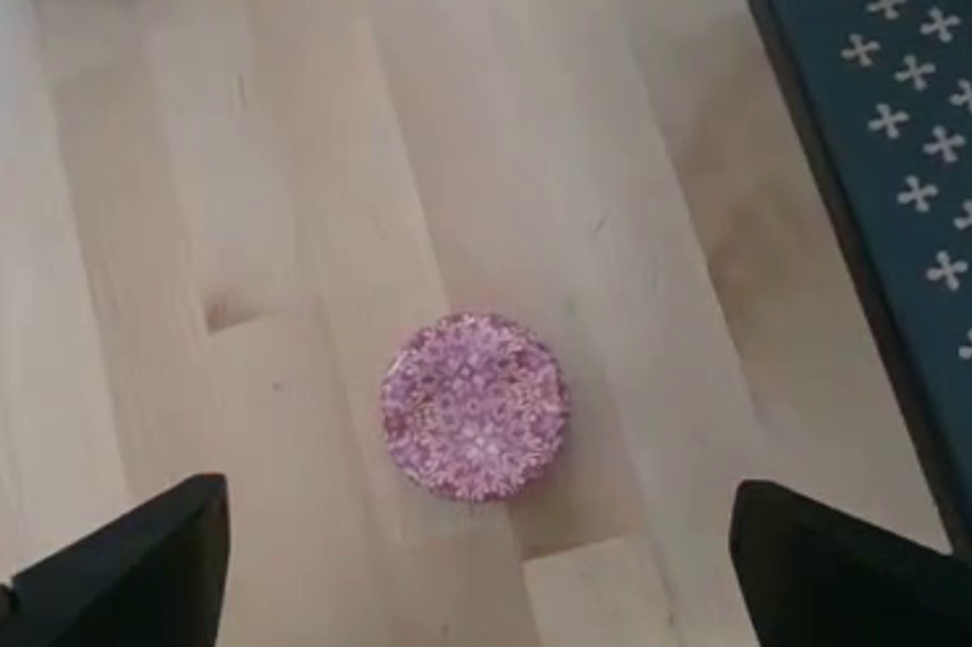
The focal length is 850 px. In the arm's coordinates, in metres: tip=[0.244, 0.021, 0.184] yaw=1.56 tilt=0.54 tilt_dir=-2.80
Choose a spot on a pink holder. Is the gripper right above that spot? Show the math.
Pink holder: pixel (475, 404)
Where the gripper would land: (554, 506)
Offset right in the picture ~ -0.023 m
Offset up in the picture ~ 0.033 m
Picture right, in the arm's axes = (cos(yaw), sin(yaw)) = (cos(1.56), sin(1.56)) = (0.011, 1.000)
Picture up, in the arm's axes = (-sin(yaw), cos(yaw)) = (-1.000, 0.011)
Move = offset right * picture right + offset up * picture up = -0.023 * (0.011, 1.000) + 0.033 * (-1.000, 0.011) = (-0.033, -0.023) m
New position = tip + move = (0.244, 0.021) + (-0.033, -0.023) = (0.211, -0.002) m
Distance to move = sqrt((-0.033)**2 + (-0.023)**2) = 0.040 m
Lined up (within 0.02 m)? 0.040 >= 0.02, so no
